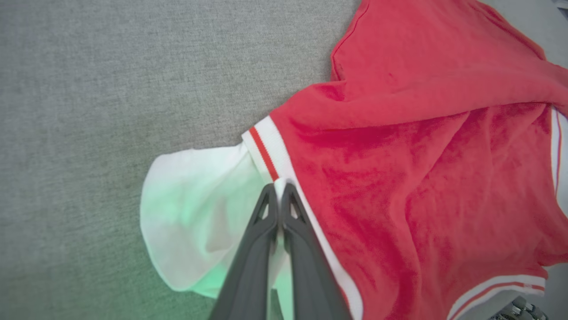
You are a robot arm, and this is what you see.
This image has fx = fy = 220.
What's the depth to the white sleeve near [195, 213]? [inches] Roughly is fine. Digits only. 5
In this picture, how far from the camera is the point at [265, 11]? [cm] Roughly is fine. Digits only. 18
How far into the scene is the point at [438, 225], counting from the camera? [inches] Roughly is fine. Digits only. 6
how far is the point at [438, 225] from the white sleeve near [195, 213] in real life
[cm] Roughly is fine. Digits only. 17
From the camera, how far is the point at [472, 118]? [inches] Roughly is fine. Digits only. 7
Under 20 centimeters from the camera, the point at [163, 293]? yep
